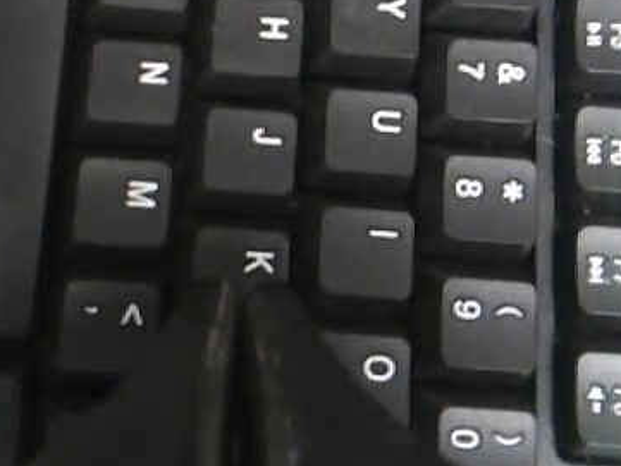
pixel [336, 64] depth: 138 mm
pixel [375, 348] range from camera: 134 mm
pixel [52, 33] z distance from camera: 132 mm
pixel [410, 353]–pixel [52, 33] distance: 76 mm
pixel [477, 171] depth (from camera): 138 mm
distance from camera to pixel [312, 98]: 137 mm
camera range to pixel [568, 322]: 140 mm
